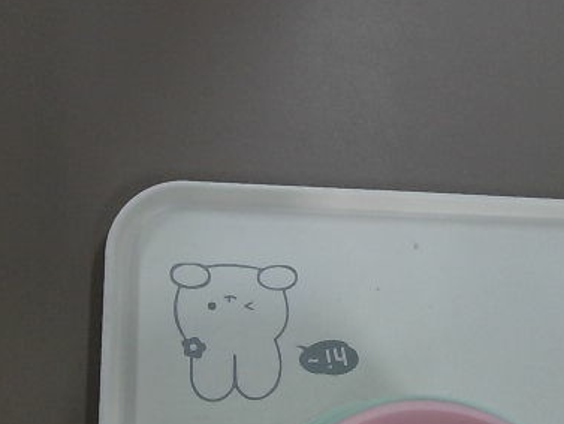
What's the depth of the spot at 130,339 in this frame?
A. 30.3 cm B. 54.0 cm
A

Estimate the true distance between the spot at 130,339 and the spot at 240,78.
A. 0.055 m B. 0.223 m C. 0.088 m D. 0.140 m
D

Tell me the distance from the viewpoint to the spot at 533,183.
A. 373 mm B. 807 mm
A

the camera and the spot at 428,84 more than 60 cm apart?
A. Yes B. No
B

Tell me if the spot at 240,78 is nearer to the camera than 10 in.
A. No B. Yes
A

